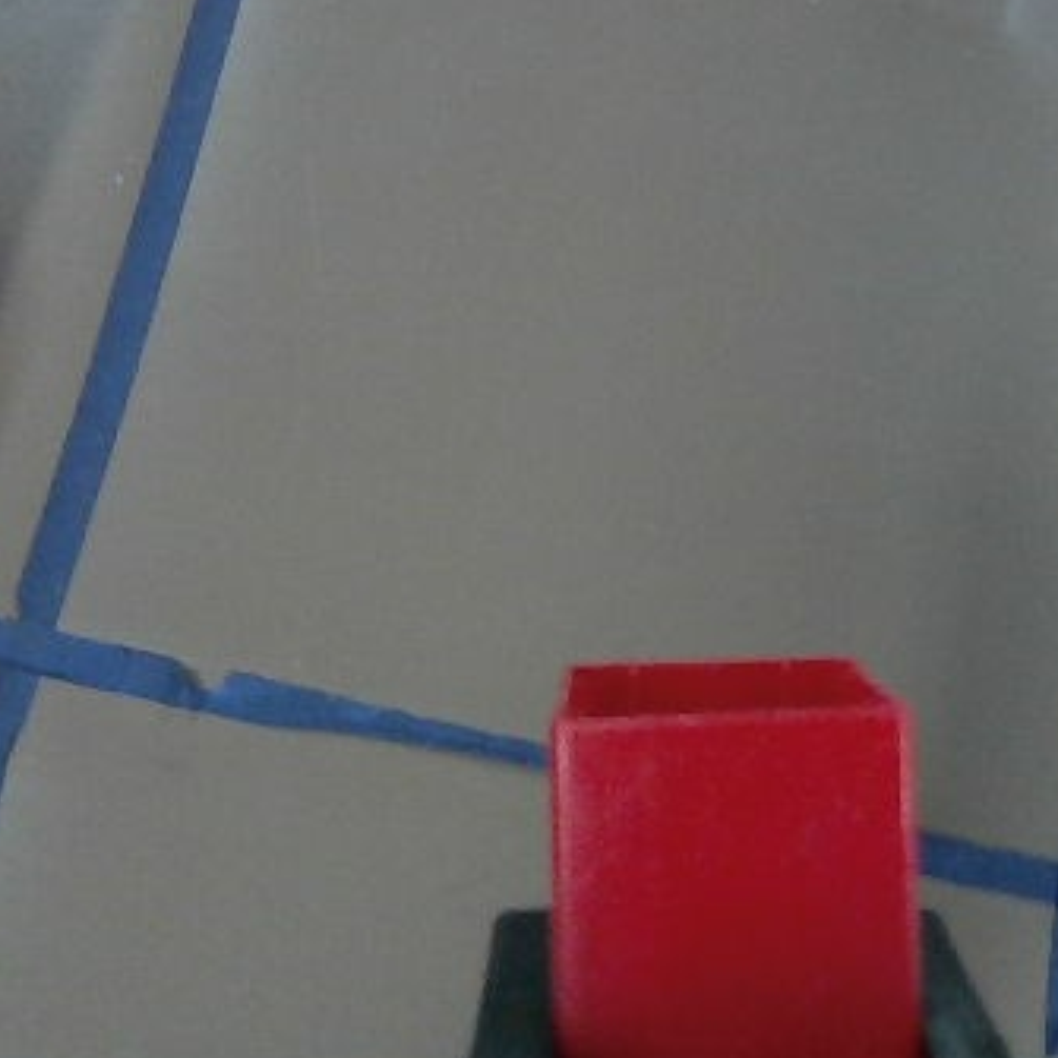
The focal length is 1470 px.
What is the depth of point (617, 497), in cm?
33.9
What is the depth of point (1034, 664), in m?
0.346
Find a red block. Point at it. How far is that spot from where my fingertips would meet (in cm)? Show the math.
Where the fingertips would meet: at (717, 1002), depth ≈ 16.0 cm
Red block: at (734, 797), depth ≈ 12.8 cm
Forward = object depth − fingertip depth = 12.8 − 16.0 = -3.2 cm
Right of the fingertips ≈ -0.1 cm
Down from the fingertips ≈ -2.9 cm
Distance = √(forward² + right² + down²) = √((-3.2)² + (-0.1)² + (-2.9)²) = 4.3 cm
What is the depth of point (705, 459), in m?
0.345
